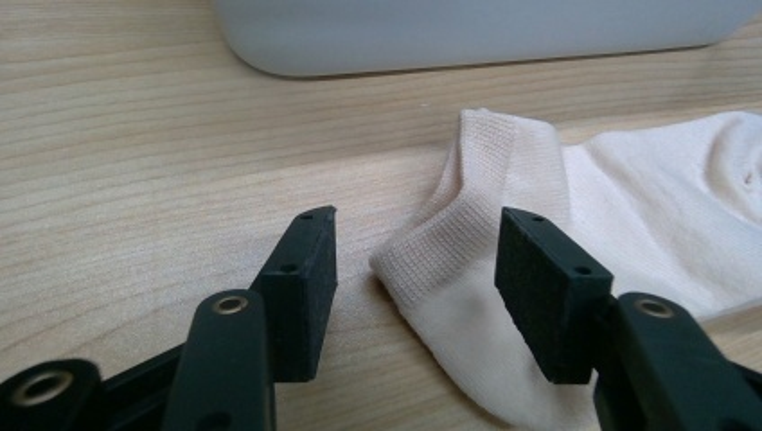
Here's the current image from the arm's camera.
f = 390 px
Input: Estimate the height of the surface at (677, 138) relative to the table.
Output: 0.000 metres
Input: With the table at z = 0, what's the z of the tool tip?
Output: 0.018 metres
